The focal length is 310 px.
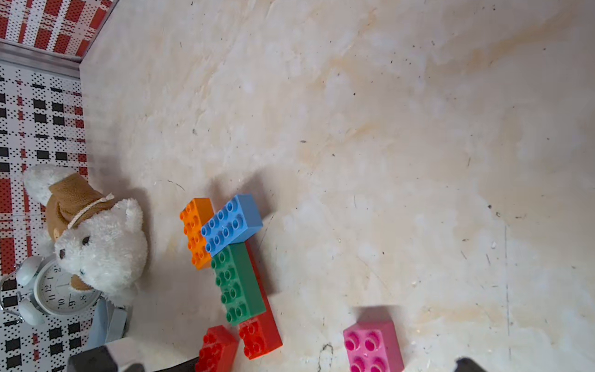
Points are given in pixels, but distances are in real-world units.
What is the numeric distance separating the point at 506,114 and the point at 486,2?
2.49 inches

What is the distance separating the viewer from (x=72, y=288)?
53.3 centimetres

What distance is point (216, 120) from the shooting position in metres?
0.363

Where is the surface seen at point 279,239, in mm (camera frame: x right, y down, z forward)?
(-18, 48, 294)

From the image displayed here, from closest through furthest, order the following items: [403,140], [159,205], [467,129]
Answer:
1. [467,129]
2. [403,140]
3. [159,205]

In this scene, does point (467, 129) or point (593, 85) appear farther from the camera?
point (467, 129)

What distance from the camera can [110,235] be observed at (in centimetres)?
43.6

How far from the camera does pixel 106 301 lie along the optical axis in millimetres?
532

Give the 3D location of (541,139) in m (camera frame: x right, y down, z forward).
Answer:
(0.130, -0.023, 0.169)

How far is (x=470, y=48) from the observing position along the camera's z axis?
19.3cm

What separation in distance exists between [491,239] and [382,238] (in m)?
0.068

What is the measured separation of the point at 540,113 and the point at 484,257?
79 millimetres

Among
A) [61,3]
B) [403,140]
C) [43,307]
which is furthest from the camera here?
[61,3]

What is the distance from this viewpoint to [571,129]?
0.530 ft

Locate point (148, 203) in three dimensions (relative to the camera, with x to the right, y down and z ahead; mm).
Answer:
(-234, 26, 481)

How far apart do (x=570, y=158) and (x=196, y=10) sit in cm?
40.0

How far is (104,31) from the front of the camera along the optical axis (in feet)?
2.026

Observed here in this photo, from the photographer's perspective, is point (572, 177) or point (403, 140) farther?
point (403, 140)

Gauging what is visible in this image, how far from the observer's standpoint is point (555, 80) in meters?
0.167

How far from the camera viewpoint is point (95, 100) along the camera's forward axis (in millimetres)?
650

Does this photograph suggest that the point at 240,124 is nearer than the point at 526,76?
No

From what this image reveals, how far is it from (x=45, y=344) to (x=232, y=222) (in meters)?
0.663

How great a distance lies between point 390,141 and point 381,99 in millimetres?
30
